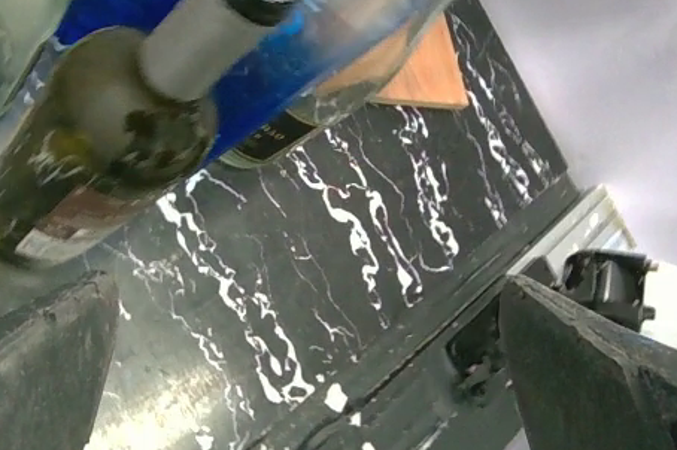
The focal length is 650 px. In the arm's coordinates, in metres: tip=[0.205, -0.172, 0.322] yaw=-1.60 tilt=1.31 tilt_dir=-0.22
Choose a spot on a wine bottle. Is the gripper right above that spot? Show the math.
Wine bottle: at (91, 142)
Spot straight below the gripper: (3, 388)
Error right in the picture ≈ -0.020 m (as if seen from straight overhead; perspective puts the point's pixel right of the landing spot)
Error up in the picture ≈ 0.079 m
Picture right, in the arm's axes = (cos(yaw), sin(yaw)) = (cos(-1.60), sin(-1.60)) = (-0.029, -1.000)
Picture up, in the arm's axes = (-sin(yaw), cos(yaw)) = (1.000, -0.029)
Move = error right * picture right + error up * picture up = -0.020 * (-0.029, -1.000) + 0.079 * (1.000, -0.029) = (0.080, 0.018) m
New position = tip + move = (0.205, -0.172) + (0.080, 0.018) = (0.285, -0.154) m
Distance to move = sqrt(0.080^2 + 0.018^2) = 0.082 m
Lined up (within 0.02 m)? 0.082 >= 0.02, so no
